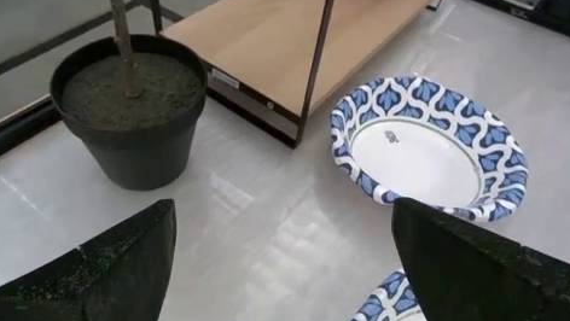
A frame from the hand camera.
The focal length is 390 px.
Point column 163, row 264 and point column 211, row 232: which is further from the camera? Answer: Point column 211, row 232
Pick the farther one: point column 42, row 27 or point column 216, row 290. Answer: Point column 42, row 27
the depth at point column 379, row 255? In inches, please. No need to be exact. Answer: 14 in
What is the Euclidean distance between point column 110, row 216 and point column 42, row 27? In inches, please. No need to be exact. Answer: 75 in
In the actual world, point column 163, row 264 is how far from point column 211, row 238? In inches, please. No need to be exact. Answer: 10 in
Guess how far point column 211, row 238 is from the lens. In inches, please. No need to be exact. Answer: 13 in
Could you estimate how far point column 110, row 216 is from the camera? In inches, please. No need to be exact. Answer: 13 in
